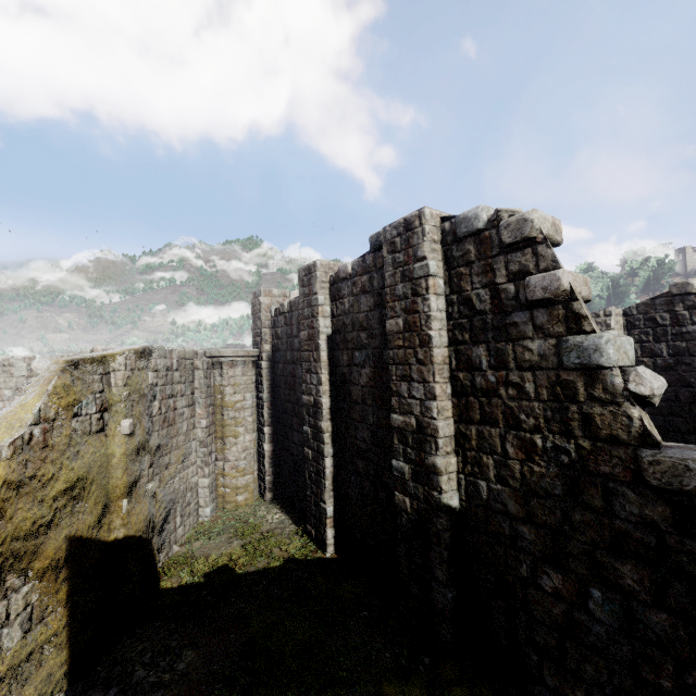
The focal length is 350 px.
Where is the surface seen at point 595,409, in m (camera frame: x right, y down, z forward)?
(3.28, 0.82, 4.62)

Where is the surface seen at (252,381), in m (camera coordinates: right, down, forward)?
(-3.96, 1.38, 14.49)

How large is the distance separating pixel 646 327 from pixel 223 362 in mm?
14989

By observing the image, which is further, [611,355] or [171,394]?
[171,394]

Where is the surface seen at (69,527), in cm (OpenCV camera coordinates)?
(-521, 336, 650)

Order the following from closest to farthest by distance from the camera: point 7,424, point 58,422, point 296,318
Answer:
point 7,424 → point 58,422 → point 296,318

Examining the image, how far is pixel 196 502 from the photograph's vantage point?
492 inches

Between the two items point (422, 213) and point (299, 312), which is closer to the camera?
point (422, 213)

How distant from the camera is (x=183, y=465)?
11.6 m

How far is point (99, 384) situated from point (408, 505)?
7.03 metres

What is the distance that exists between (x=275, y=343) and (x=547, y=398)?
10.7 metres

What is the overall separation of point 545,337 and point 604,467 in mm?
1859

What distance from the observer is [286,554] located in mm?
10086

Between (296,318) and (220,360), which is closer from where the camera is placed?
(296,318)

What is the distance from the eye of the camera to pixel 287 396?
512 inches

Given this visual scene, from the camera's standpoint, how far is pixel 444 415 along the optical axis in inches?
253

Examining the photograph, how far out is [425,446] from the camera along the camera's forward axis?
661 cm

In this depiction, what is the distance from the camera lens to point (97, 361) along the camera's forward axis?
24.5 ft

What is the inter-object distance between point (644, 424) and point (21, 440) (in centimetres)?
891

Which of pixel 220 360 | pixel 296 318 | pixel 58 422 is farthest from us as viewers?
pixel 220 360

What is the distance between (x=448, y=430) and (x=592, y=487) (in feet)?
7.55

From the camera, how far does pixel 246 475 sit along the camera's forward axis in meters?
13.9

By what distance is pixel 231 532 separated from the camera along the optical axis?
11625mm
